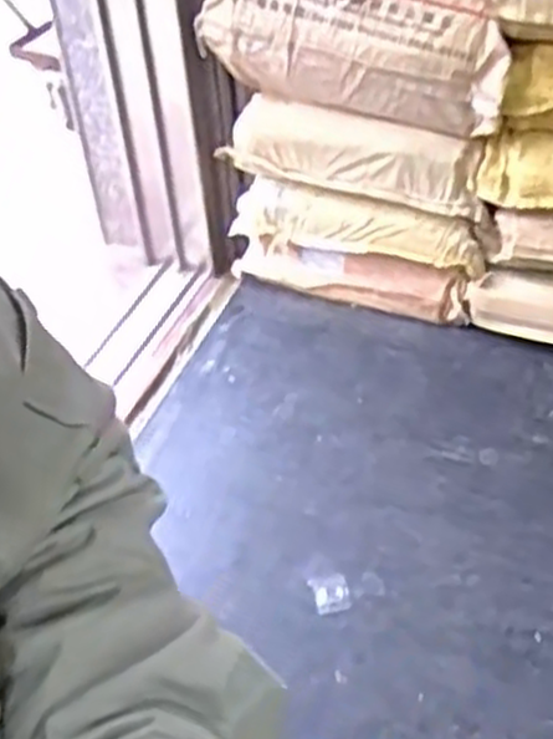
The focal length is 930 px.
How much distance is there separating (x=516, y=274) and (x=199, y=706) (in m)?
1.29

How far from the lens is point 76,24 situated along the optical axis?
1.50 metres

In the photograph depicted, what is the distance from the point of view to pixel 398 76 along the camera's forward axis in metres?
1.33

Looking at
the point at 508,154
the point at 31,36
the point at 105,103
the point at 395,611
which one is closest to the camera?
the point at 395,611

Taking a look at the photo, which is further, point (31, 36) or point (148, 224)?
point (31, 36)

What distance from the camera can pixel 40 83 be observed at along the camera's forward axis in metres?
2.08

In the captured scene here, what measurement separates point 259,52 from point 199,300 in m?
0.50

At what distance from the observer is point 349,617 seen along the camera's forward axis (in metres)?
1.23

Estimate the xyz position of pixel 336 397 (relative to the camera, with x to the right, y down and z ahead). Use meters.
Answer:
(0.099, 0.045, 1.505)

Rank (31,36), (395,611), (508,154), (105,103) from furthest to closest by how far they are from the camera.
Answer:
(31,36)
(105,103)
(508,154)
(395,611)

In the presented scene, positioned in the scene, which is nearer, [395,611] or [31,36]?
[395,611]

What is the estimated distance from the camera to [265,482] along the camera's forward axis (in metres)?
1.38

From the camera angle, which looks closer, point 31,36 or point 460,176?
point 460,176

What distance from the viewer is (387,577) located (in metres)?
1.24

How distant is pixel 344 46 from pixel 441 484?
0.65 meters

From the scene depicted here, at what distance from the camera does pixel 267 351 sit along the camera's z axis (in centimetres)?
159.9

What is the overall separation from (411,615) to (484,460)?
27.3 cm

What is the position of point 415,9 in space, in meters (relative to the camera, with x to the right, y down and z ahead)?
(0.197, -0.504, 1.286)

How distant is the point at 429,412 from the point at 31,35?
1.25 meters

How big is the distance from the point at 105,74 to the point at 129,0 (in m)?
0.15

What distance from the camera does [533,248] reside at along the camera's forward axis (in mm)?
1430

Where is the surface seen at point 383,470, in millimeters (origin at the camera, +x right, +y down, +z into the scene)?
(161, 150, 1374)

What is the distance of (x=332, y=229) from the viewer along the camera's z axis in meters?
1.50
